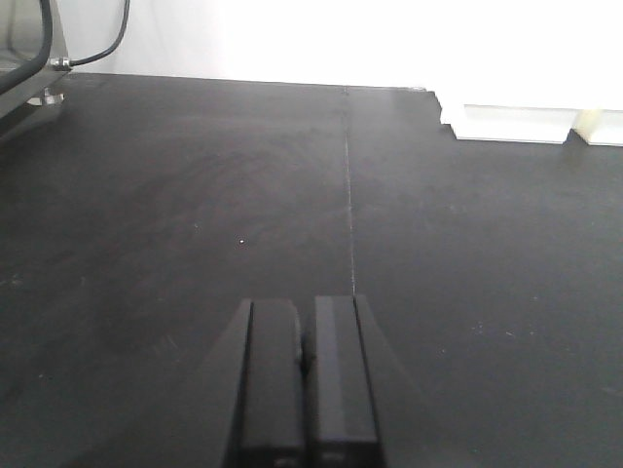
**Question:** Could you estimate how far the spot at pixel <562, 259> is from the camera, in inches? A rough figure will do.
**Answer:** I'd say 16 inches.

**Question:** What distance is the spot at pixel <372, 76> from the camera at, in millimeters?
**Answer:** Roughly 777 millimeters from the viewpoint.

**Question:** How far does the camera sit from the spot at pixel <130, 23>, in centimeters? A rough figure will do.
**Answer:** Approximately 76 centimeters.

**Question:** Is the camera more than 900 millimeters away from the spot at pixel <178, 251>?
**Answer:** no

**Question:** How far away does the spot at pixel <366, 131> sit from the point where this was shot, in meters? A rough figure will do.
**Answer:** It's about 0.62 meters away.

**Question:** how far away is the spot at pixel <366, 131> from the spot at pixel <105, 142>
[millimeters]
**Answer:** About 321 millimeters apart.

